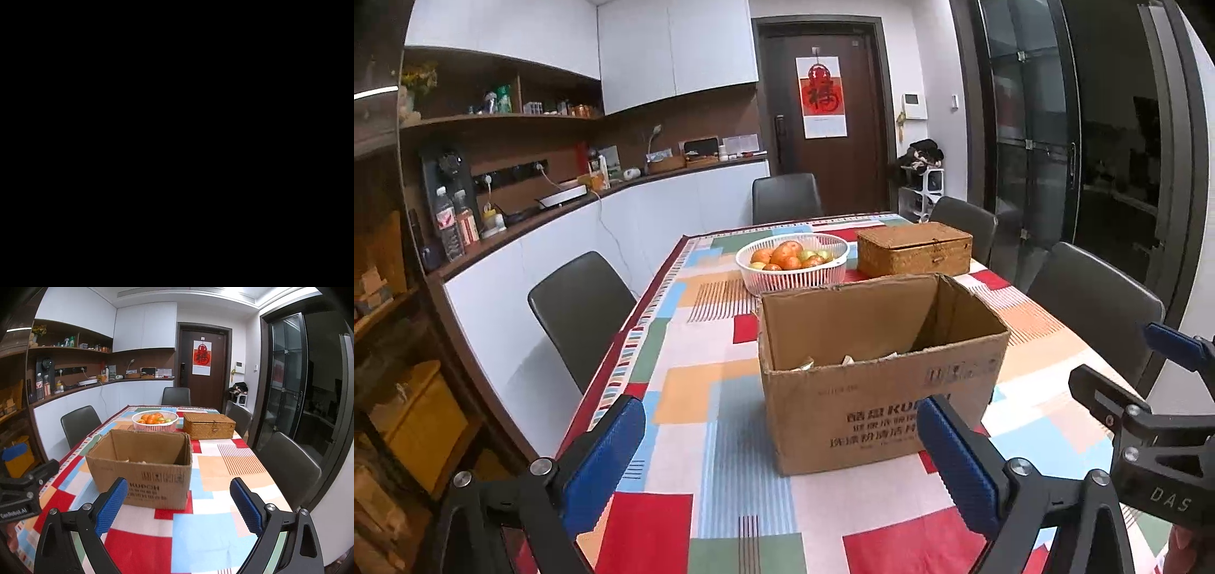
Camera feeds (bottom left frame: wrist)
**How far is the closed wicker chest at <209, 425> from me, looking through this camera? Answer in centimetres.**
64.0 centimetres

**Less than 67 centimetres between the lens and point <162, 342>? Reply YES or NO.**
NO

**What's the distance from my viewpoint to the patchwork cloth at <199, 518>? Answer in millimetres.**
290 millimetres

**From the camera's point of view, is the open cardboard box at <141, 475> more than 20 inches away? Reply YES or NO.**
NO

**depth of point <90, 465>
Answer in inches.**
9.9 inches

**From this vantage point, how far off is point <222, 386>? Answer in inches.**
91.9 inches

